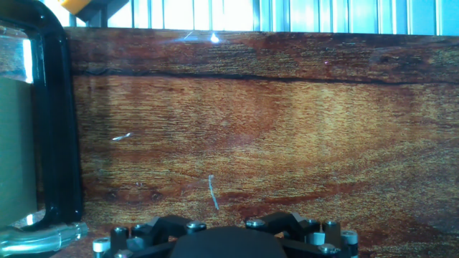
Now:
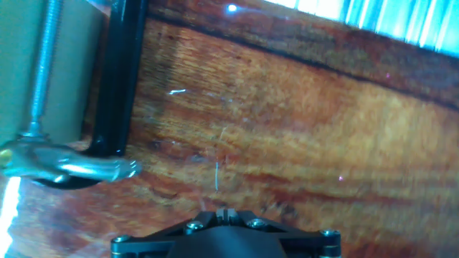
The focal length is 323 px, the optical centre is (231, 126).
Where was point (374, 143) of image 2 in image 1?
[318, 136]
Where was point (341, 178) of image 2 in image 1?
[297, 178]
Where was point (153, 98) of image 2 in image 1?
[98, 150]
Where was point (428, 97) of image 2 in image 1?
[355, 79]
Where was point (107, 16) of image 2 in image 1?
[32, 85]
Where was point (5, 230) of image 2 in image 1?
out of view
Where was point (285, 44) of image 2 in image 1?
[210, 65]
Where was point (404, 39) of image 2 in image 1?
[318, 33]
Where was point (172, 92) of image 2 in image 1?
[116, 139]
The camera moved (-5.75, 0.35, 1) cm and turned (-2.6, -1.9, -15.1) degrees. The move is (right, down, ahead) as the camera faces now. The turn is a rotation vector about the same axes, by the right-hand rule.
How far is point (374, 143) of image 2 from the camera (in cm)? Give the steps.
Match in image 1: (318, 136)
Lens distortion: small
Corrected for the turn = (318, 136) rotated by (2.6, 1.9, 15.1) degrees = (326, 145)
Disparity in x = 326 − 374 = -48 px
Pixels from centre = 326 − 231 = 95 px
Depth = (focal length × move right − pixels from centre × move ahead) ÷ disparity = (323 × (-5.75) − 95 × 1) ÷ (-48) = (-1857.25 − 95) ÷ (-48) = -1952.25 ÷ (-48) = 40.7 cm
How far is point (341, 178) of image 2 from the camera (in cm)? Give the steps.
Match in image 1: (297, 178)
Lens distortion: small
Corrected for the turn = (297, 178) rotated by (2.6, 1.9, 15.1) degrees = (294, 180)
Disparity in x = 294 − 341 = -47 px
Pixels from centre = 294 − 231 = 63 px
Depth = (focal length × move right − pixels from centre × move ahead) ÷ disparity = (323 × (-5.75) − 63 × 1) ÷ (-47) = (-1857.25 − 63) ÷ (-47) = -1920.25 ÷ (-47) = 40.9 cm
